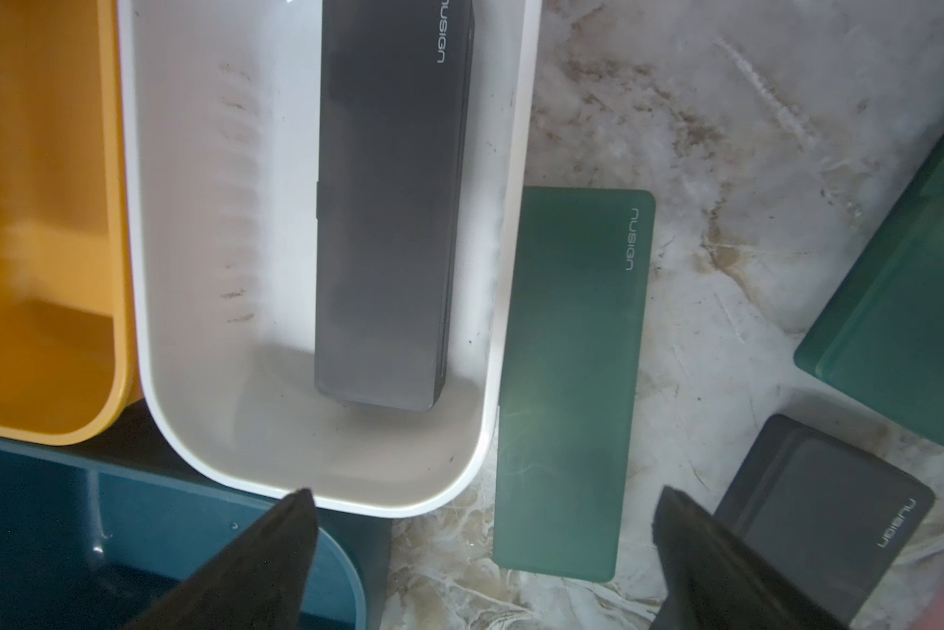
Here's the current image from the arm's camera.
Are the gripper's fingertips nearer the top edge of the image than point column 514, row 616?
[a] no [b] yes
b

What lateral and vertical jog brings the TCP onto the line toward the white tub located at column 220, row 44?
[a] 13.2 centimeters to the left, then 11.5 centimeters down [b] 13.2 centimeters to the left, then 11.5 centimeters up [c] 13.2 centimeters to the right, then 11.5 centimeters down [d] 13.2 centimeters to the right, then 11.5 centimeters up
b

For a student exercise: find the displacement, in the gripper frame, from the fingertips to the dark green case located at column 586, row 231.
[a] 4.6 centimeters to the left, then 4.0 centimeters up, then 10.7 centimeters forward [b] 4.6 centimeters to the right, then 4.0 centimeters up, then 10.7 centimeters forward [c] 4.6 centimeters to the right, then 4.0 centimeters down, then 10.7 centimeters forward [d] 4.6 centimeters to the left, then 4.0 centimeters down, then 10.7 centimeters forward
b

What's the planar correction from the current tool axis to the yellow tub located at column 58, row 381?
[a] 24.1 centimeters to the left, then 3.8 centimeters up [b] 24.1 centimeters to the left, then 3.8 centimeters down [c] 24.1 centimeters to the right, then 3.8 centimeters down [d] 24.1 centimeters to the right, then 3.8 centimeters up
b

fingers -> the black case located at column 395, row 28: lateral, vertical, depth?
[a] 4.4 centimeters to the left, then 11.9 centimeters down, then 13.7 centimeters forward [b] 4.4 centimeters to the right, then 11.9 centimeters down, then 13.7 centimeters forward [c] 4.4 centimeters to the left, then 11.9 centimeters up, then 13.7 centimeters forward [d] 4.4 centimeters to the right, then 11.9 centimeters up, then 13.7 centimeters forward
c

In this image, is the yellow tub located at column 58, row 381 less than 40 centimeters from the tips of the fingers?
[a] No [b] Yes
b

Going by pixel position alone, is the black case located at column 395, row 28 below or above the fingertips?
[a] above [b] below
a

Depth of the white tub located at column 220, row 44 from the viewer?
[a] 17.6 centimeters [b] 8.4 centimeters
a

